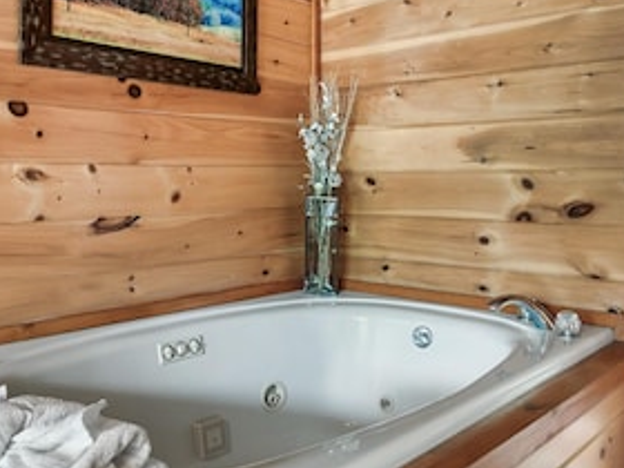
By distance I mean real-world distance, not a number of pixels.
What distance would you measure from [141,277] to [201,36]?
0.80 meters

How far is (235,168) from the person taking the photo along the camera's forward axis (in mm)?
2144

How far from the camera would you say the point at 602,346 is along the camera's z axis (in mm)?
1739

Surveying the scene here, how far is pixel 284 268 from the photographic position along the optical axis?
2364 mm

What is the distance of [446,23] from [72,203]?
1353 millimetres

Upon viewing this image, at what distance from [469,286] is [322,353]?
55cm

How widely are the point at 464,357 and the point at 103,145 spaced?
1.17 m

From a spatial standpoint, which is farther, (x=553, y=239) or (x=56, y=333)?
(x=553, y=239)

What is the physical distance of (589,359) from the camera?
5.35ft

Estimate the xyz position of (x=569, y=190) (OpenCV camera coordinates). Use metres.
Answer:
(0.76, -0.14, 1.93)

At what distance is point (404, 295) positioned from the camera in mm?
2250

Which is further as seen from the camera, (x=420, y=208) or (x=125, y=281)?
(x=420, y=208)

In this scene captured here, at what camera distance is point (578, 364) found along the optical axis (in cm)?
158

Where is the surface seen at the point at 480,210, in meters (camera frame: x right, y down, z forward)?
(0.54, -0.08, 2.11)

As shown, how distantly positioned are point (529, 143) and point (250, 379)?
1.12 m

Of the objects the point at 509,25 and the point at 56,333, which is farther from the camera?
the point at 509,25

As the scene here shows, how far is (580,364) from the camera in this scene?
5.20ft

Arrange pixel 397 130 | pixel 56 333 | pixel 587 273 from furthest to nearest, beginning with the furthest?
1. pixel 397 130
2. pixel 587 273
3. pixel 56 333

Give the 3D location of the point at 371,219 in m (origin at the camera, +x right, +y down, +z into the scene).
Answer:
(0.21, -0.06, 2.38)

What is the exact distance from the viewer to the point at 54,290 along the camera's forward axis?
167 centimetres

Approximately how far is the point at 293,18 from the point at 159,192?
0.91 metres

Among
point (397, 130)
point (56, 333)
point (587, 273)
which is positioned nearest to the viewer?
point (56, 333)

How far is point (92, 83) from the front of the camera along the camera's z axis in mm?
1700
